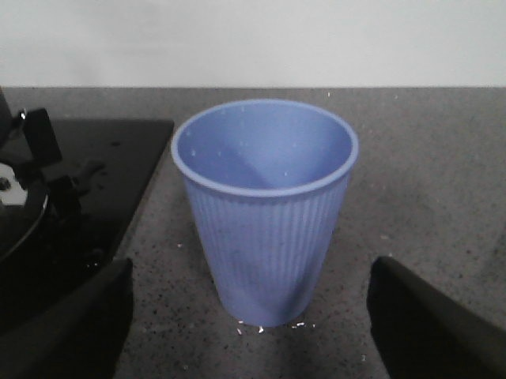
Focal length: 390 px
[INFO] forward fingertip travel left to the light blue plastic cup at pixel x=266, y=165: 0.107 meters
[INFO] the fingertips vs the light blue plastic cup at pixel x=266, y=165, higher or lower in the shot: lower
